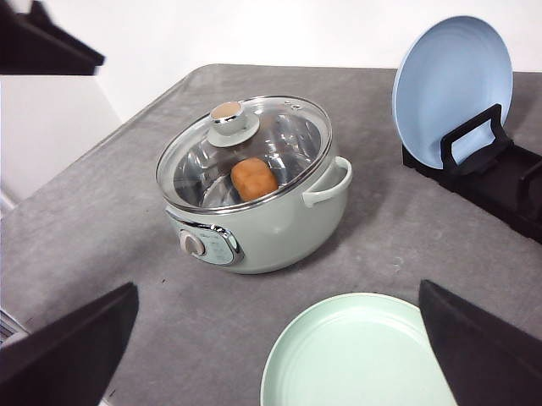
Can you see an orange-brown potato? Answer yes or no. yes
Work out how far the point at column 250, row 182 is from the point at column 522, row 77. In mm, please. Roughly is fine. Straight line: 531 mm.
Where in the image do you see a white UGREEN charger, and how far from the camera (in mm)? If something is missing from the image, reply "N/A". N/A
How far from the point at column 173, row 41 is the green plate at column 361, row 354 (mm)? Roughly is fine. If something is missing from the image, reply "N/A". Somewhere around 1060 mm.
